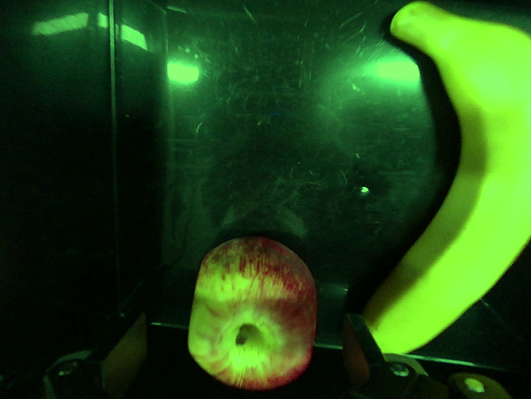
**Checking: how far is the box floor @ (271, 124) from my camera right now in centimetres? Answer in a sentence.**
From the viewpoint of this photo, the box floor @ (271, 124) is 18.8cm away.

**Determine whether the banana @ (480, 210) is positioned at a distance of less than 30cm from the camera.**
yes

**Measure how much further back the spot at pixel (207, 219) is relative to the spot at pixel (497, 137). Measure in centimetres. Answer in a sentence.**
The spot at pixel (207, 219) is farther from the camera than the spot at pixel (497, 137) by 5.7cm.

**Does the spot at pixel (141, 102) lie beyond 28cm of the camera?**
no

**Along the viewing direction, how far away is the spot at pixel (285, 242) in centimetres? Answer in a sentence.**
The scene depth at the spot at pixel (285, 242) is 20.7cm.

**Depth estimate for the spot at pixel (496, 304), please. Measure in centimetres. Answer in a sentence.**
The camera's distance to the spot at pixel (496, 304) comes out to 21.0cm.

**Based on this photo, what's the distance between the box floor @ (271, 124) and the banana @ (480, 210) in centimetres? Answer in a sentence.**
Measured point to point, the box floor @ (271, 124) and the banana @ (480, 210) are 11.4cm apart.

